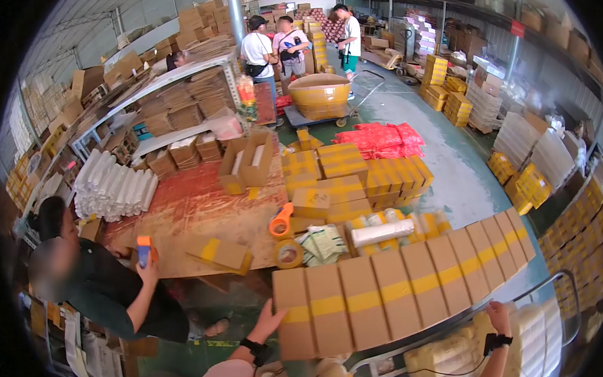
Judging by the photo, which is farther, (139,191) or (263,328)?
(139,191)

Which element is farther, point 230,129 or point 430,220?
point 230,129

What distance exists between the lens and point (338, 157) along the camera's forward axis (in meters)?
1.420

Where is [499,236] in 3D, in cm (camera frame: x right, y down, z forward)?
(82.6, 19.8, 55.0)

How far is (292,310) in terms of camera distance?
1.746ft

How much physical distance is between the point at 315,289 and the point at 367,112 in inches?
129.92

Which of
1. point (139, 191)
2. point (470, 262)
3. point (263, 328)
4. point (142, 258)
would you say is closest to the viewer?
point (263, 328)

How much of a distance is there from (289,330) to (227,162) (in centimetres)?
87.2

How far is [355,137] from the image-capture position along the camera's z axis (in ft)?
5.462

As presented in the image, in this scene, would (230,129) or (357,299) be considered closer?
(357,299)

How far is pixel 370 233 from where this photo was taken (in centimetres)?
81.5

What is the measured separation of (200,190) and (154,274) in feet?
2.092

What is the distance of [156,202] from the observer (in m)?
1.101

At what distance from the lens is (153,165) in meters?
1.164

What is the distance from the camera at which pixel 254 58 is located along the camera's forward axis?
2.089 meters

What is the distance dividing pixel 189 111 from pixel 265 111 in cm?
68.4

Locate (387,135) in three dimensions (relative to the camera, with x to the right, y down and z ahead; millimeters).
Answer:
(741, -468, 1662)

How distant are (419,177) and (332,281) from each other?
1.348 metres

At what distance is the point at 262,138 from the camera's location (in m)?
1.135

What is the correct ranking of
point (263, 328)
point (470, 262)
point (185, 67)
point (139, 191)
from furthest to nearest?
point (139, 191), point (185, 67), point (470, 262), point (263, 328)

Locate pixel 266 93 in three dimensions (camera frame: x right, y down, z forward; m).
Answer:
(-0.343, -0.894, 1.811)

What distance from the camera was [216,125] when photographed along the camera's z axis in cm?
110.0

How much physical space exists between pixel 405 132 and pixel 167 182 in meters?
1.966
